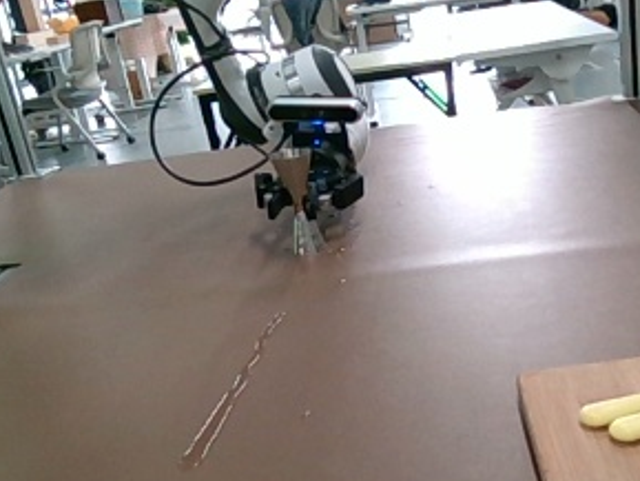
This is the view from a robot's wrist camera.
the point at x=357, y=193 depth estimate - 106.3 cm.
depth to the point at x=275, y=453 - 59.9 cm.
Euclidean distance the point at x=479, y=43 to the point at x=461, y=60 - 23.1 cm.
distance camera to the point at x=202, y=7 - 107.4 cm.
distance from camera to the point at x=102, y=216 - 133.9 cm.
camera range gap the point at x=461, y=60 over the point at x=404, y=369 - 194.8 cm.
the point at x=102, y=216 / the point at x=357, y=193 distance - 45.9 cm.
